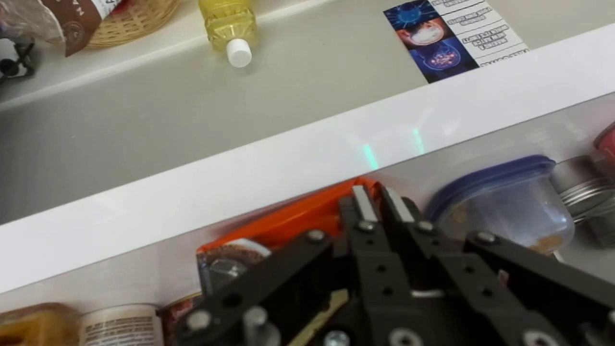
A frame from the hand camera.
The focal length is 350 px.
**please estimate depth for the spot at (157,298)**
The spot at (157,298) sits about 23.2cm away.

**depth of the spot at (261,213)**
Approximately 17.3cm.

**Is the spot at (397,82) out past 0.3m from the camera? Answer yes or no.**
Yes.

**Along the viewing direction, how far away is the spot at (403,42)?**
47.7cm.

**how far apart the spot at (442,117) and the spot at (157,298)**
Somewhere around 20.7cm.

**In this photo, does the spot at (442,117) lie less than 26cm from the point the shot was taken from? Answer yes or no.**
Yes.

